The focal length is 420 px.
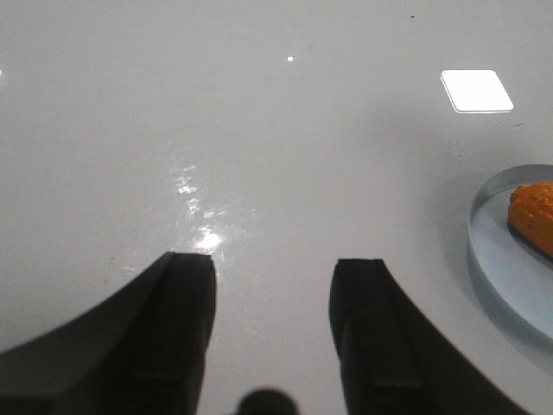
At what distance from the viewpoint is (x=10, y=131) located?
0.44m

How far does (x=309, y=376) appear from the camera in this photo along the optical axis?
1.006 ft

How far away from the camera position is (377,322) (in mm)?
89

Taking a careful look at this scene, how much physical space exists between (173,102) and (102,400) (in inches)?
17.07

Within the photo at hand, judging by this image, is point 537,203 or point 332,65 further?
point 332,65

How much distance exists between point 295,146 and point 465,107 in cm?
20.6

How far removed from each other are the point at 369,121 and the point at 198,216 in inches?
8.51

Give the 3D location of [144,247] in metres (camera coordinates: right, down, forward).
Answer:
(-0.113, 0.051, 0.362)

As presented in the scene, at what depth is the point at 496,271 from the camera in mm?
362

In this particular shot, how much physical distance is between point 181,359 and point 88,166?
0.38 metres

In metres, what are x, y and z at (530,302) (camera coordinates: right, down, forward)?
(0.206, 0.092, 0.347)

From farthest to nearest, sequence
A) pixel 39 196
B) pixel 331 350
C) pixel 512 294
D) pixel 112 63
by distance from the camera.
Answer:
pixel 112 63, pixel 39 196, pixel 512 294, pixel 331 350

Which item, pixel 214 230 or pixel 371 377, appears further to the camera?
pixel 214 230

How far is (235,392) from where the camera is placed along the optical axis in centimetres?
29.8

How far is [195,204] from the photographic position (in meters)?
0.39

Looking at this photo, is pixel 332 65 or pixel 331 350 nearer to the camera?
pixel 331 350

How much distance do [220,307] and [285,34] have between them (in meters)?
0.38

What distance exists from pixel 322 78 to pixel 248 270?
265 millimetres

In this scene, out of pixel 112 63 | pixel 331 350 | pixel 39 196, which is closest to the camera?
pixel 331 350

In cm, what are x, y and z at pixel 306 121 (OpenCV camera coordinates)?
(3.2, -7.3, 46.3)

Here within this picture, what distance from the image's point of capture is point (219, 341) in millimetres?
318

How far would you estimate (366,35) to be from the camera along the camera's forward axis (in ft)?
1.85

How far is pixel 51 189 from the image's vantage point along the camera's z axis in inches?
15.53
